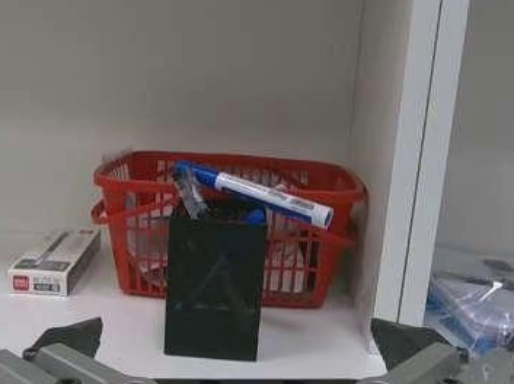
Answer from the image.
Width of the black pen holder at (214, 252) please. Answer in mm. Probably around 69 mm.
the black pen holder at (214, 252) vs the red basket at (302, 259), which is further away The red basket is further.
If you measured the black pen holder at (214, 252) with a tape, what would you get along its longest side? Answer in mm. I make the black pen holder at (214, 252) about 125 mm.
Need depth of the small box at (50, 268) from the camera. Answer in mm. About 537 mm from the camera.
